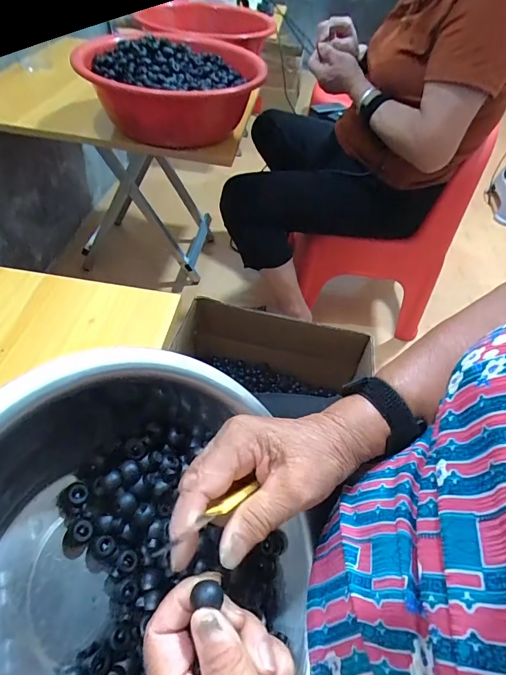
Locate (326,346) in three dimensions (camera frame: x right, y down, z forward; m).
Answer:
(0.147, 0.019, 0.778)

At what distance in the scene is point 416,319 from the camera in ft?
3.65

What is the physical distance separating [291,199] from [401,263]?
329mm

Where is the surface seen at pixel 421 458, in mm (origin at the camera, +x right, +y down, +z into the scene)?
(110, 79, 254)

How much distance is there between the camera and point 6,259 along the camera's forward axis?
98.4cm

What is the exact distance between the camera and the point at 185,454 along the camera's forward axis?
338 millimetres

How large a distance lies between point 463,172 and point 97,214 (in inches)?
45.38

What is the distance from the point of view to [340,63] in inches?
28.47

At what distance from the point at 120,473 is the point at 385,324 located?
1027 millimetres

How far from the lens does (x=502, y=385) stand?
0.604 feet

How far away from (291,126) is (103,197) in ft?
2.47

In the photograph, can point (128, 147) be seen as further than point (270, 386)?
No

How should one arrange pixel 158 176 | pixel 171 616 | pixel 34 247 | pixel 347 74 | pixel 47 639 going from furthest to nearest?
pixel 158 176 > pixel 34 247 > pixel 347 74 > pixel 47 639 > pixel 171 616

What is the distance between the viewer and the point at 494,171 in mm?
1709

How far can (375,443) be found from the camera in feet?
0.88

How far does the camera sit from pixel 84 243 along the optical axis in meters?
1.22

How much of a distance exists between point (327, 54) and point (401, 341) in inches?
29.26

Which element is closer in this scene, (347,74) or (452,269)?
(347,74)

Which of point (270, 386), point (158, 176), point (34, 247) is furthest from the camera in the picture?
point (158, 176)

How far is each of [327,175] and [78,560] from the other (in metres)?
0.80

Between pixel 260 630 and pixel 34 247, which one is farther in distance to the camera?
pixel 34 247

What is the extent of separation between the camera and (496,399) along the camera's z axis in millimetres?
182

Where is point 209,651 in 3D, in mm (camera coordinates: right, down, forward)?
(-22, 157, 194)
